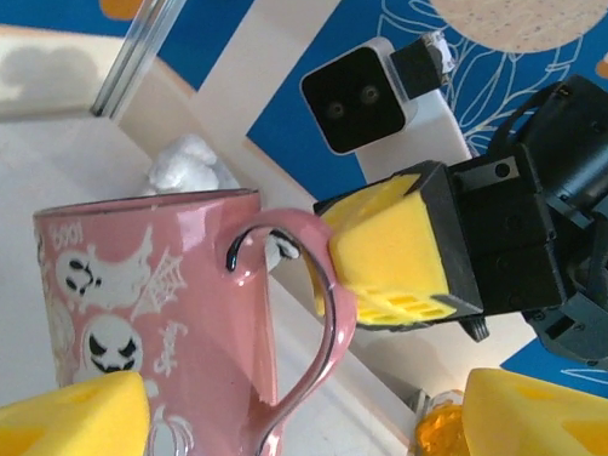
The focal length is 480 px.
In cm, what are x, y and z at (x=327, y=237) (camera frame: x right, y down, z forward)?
(0.7, 0.3, 15.2)

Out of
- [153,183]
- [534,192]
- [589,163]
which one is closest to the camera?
[534,192]

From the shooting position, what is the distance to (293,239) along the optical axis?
152mm

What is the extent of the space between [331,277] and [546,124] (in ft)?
0.558

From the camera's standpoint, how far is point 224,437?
0.157m

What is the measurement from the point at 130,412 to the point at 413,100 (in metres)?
0.176

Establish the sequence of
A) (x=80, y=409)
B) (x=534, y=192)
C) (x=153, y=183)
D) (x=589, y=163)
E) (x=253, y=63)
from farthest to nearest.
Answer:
(x=253, y=63), (x=153, y=183), (x=589, y=163), (x=534, y=192), (x=80, y=409)

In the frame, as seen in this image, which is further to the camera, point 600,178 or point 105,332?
point 600,178

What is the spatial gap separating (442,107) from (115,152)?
0.642m

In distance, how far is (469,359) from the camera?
0.757 meters

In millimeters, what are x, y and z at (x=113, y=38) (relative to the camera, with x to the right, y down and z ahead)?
(-303, -301, 741)

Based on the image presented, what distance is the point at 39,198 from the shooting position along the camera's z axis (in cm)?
57.6

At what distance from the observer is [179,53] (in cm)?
78.0

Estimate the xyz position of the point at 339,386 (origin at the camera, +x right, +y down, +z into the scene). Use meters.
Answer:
(0.050, 0.222, 0.675)

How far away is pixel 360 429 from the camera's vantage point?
2.083 ft

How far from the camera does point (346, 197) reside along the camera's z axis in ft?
0.661

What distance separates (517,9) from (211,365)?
0.637m

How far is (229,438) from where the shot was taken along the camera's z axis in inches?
6.23

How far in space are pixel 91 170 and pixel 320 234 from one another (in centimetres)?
61.5

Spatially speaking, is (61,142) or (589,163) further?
(61,142)

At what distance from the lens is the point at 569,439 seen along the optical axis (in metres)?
0.066

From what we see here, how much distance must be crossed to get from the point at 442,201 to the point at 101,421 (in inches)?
5.24

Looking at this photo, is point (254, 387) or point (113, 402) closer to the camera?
point (113, 402)
